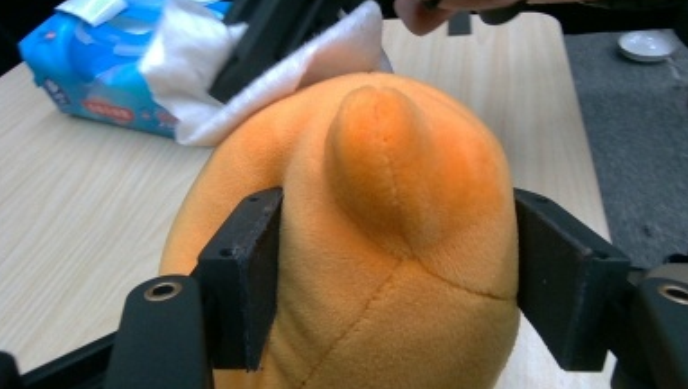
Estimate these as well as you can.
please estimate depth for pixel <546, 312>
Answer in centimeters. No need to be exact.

8 cm.

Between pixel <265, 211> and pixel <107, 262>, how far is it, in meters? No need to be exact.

0.21 m.

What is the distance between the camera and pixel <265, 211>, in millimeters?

82 mm.

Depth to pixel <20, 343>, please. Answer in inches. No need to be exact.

8 in.

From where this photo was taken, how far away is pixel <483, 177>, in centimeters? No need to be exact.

8 cm.

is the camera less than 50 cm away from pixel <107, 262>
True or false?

True.

